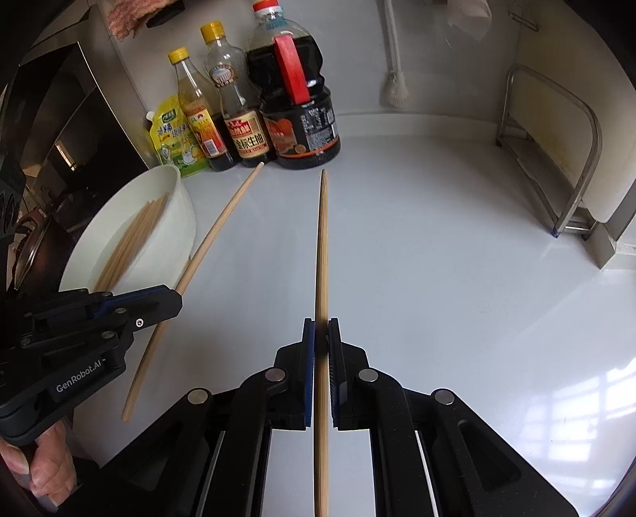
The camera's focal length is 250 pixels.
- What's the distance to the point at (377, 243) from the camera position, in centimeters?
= 23.9
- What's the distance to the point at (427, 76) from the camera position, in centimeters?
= 25.6
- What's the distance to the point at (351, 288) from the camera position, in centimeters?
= 21.9
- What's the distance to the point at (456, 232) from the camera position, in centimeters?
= 22.8
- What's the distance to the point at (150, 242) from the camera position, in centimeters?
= 20.0
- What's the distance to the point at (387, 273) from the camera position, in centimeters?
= 21.9
